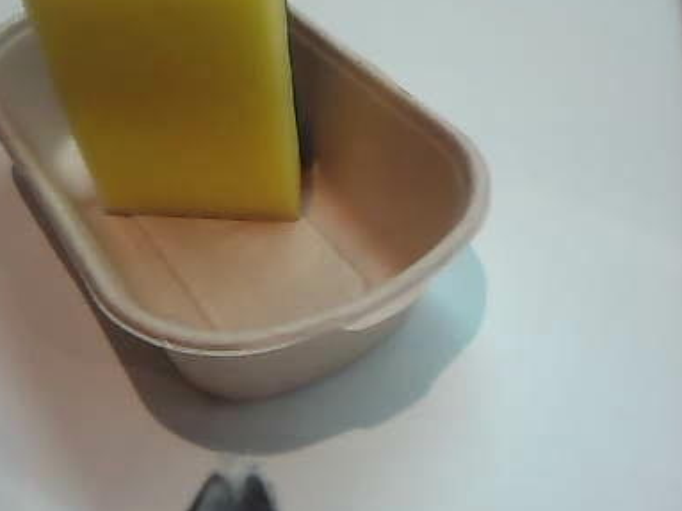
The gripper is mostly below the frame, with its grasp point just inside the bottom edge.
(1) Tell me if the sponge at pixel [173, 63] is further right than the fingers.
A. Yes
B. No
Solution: B
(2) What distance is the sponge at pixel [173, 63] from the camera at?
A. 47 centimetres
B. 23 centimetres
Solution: B
